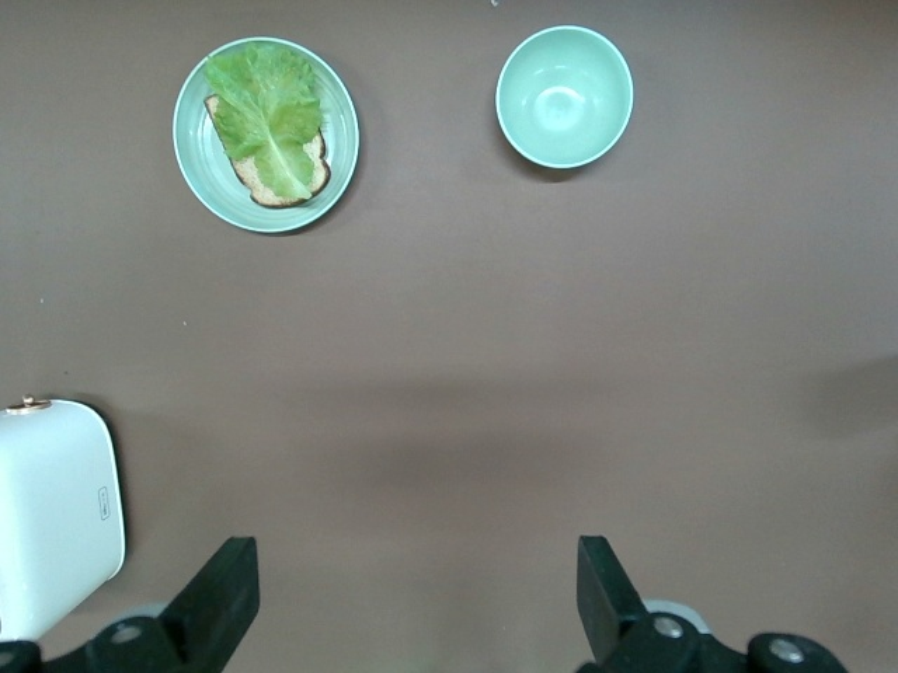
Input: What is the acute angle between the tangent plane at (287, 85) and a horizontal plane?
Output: 19 deg.
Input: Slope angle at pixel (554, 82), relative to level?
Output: 13 deg.
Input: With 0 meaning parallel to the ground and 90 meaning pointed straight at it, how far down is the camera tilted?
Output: 82 deg.
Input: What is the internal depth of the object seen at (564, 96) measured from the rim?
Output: 3.7 centimetres.
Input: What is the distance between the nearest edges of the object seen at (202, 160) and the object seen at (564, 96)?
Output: 14.6 centimetres.
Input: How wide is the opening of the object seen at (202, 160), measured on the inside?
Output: 18.7 centimetres.
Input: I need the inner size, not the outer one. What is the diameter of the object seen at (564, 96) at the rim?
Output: 12.7 centimetres.
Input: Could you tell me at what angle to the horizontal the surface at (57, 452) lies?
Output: 86 deg.
